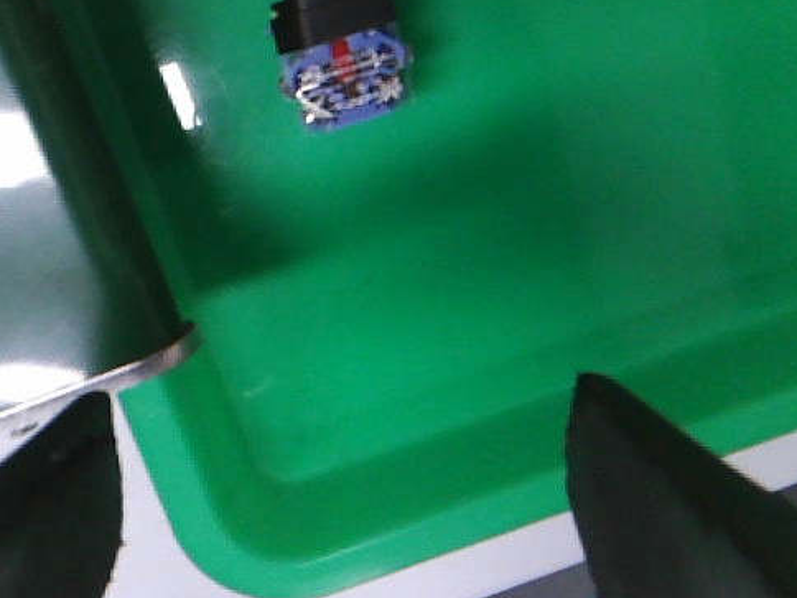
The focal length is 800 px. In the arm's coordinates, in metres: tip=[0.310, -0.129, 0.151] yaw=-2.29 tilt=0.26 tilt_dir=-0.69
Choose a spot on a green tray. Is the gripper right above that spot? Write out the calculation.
Green tray: pixel (615, 185)
Spot straight below the gripper: (350, 283)
Gap right in the image ~ 0.084 m
Gap up in the image ~ 0.028 m
Image right, in the arm's axes = (cos(yaw), sin(yaw)) = (cos(-2.29), sin(-2.29)) = (-0.659, -0.752)
Image up, in the arm's axes = (-sin(yaw), cos(yaw)) = (0.752, -0.659)
Move = gap right * image right + gap up * image up = 0.084 * (-0.659, -0.752) + 0.028 * (0.752, -0.659) = (-0.034, -0.082) m
Target = tip + move = (0.310, -0.129) + (-0.034, -0.082) = (0.276, -0.211) m
Length of the move = sqrt((-0.034)**2 + (-0.082)**2) = 0.089 m
Lined up (within 0.02 m)? 0.089 >= 0.02, so no
